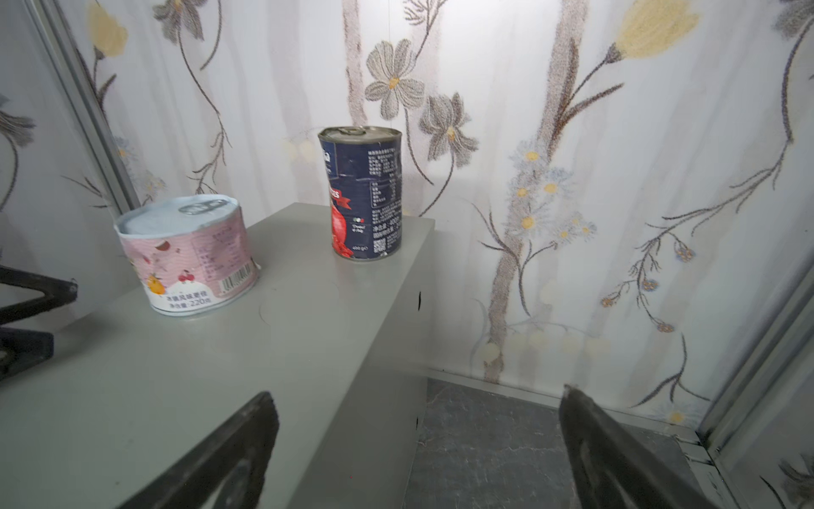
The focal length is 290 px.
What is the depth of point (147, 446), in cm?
13.6
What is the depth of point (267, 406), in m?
0.094
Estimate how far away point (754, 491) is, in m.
0.445
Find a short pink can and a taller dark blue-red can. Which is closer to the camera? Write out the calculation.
Short pink can: pixel (189, 255), depth ~ 19.9 cm
Taller dark blue-red can: pixel (366, 194), depth ~ 25.0 cm
Depths: 19.9 < 25.0
Closer: short pink can
